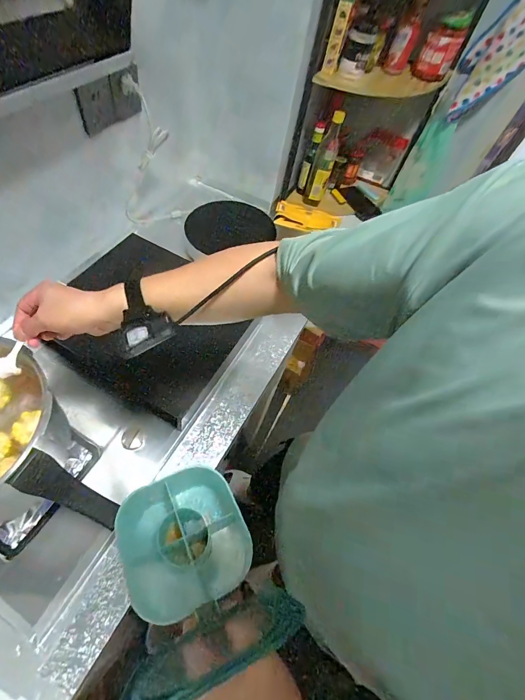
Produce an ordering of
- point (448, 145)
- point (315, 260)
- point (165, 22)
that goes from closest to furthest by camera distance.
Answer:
point (315, 260)
point (165, 22)
point (448, 145)

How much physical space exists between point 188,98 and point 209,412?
0.782 meters

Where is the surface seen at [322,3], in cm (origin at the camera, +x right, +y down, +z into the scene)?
(10.7, -67.6, 66.8)

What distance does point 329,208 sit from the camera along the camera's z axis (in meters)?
1.100

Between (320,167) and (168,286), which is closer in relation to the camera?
(168,286)

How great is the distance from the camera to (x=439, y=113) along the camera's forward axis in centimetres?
92.7

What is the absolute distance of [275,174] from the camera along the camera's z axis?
3.477 feet

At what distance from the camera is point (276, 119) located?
921 mm

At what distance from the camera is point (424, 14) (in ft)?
2.426

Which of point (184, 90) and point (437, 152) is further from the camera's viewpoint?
point (437, 152)

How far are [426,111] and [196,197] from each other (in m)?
0.688

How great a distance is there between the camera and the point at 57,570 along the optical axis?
47.4cm

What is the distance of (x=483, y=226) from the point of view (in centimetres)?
22.5

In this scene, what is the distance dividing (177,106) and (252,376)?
0.726 m

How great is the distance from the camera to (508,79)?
88.0 cm

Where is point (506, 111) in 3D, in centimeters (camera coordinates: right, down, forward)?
(60.4, -60.8, 93.3)

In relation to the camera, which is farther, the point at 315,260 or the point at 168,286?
the point at 168,286

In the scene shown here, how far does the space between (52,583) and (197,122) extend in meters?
1.080

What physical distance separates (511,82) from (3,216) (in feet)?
3.874

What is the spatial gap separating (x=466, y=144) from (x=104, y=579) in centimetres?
132.0

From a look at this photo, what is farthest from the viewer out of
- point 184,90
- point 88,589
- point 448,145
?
point 448,145

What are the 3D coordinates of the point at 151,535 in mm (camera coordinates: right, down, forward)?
(-124, 200, 339)

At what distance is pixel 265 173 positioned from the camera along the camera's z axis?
3.449ft
